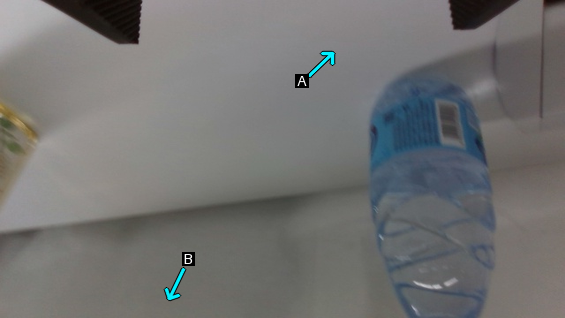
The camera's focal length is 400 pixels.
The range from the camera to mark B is 0.385 meters.
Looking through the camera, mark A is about 0.238 meters away.
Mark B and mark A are 0.281 meters apart.
